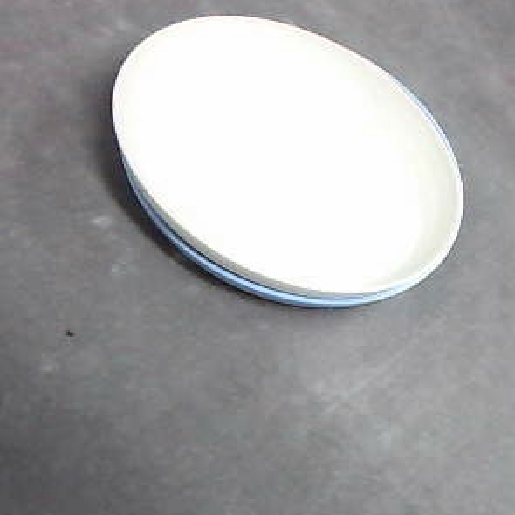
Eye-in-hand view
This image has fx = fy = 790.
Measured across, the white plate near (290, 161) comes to 0.206 m.
